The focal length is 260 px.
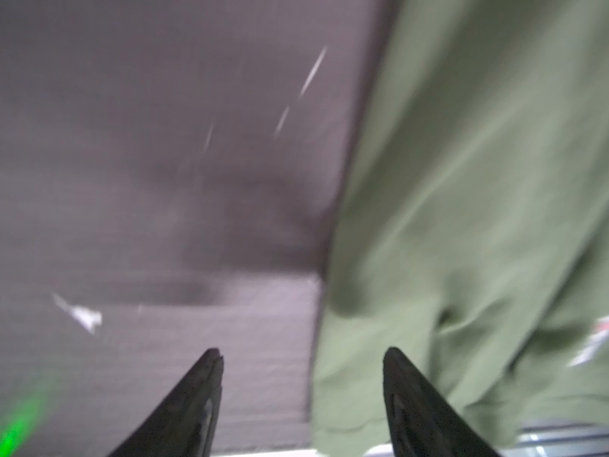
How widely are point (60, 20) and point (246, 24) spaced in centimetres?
4.8

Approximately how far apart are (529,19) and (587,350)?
189 mm

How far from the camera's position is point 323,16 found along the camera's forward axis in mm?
72

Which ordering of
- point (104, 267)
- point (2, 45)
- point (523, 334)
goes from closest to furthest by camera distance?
point (2, 45), point (104, 267), point (523, 334)

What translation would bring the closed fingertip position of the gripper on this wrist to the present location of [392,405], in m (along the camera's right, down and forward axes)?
(0.034, 0.006, -0.008)

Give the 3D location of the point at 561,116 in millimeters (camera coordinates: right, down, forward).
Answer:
(87, -36, 89)

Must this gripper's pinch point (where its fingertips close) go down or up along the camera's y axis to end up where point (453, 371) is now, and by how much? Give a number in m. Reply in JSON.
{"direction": "down", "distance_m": 0.025}

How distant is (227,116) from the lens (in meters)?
0.080

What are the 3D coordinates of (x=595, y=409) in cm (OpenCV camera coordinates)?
(21.8, 12.7, 20.3)

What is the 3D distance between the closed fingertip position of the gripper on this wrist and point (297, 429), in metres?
0.090

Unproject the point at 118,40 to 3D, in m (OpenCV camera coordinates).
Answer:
(-0.051, -0.048, 0.067)

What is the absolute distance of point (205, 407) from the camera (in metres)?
0.081

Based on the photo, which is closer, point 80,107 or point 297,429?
point 80,107

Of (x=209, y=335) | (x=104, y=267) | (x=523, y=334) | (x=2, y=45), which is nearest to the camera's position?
(x=2, y=45)

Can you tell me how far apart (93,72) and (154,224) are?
0.045 m

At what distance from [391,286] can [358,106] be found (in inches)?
2.82

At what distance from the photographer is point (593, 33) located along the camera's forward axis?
0.080 meters

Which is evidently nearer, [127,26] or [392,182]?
[127,26]

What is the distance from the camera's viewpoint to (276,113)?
3.21 inches

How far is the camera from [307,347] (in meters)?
0.130

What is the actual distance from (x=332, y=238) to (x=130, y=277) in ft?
0.267

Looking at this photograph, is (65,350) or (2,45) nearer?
(2,45)

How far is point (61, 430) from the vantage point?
0.127 m

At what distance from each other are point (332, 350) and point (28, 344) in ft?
0.437

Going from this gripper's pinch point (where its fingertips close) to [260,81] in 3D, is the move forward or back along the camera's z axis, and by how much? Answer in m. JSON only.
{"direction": "back", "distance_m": 0.018}

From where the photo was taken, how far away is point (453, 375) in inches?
5.78

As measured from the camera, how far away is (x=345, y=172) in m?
0.094
